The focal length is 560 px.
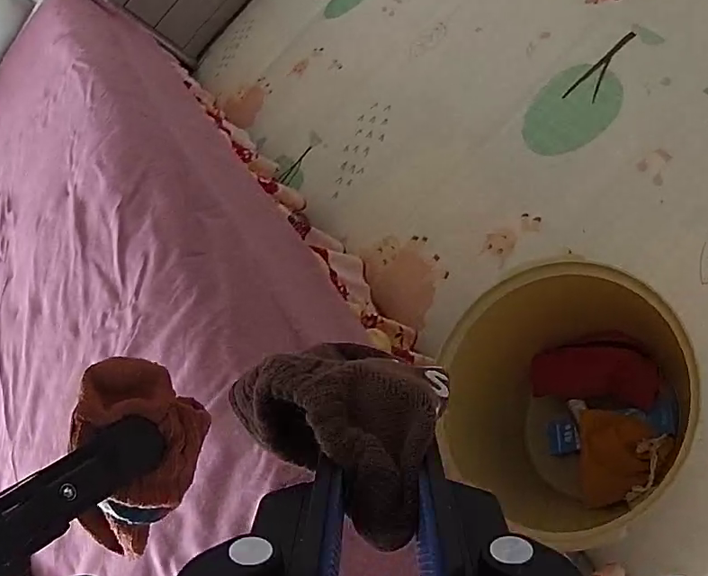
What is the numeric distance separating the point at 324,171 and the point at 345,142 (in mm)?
77

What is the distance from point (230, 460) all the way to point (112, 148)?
47.5 centimetres

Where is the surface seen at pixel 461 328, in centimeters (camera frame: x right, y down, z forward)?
(11.4, 4.3, 58.3)

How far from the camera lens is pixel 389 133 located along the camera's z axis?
109.0 centimetres

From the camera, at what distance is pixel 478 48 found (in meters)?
1.03

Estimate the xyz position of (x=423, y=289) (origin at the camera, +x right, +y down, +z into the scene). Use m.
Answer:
(0.117, 0.002, 0.934)

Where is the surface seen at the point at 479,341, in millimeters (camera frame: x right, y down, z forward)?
(140, 60, 607)

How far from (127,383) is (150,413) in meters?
0.01

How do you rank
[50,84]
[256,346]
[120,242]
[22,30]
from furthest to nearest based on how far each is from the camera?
[22,30], [50,84], [120,242], [256,346]

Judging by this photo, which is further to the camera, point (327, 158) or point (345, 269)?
point (327, 158)

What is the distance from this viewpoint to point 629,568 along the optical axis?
612 millimetres

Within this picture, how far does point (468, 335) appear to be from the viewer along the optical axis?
585mm

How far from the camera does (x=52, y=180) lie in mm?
754

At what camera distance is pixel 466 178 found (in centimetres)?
95.4

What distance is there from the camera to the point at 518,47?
97.6 centimetres

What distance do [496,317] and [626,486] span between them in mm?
274

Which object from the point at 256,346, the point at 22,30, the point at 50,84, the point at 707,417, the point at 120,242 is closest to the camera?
the point at 256,346

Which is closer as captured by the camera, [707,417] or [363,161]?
[707,417]

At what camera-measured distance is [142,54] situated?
3.608 feet

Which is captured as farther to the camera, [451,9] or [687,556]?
[451,9]

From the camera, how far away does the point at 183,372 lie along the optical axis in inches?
17.24

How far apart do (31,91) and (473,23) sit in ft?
3.35

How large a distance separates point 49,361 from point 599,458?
0.67m
